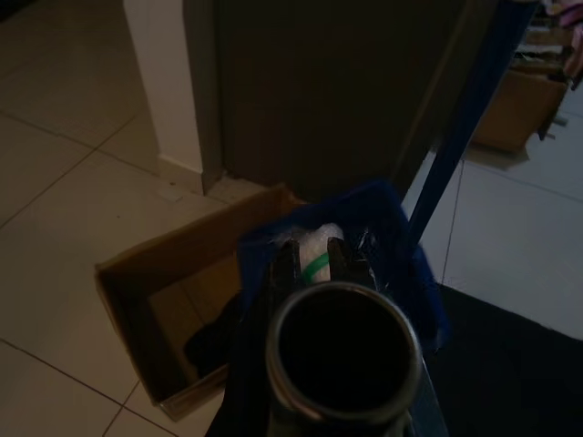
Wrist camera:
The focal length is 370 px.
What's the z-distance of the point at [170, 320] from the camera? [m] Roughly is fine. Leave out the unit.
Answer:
0.81
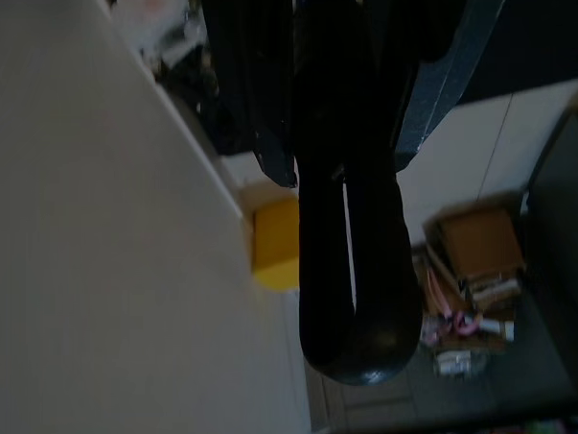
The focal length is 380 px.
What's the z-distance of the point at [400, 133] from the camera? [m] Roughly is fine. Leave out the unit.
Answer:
0.08
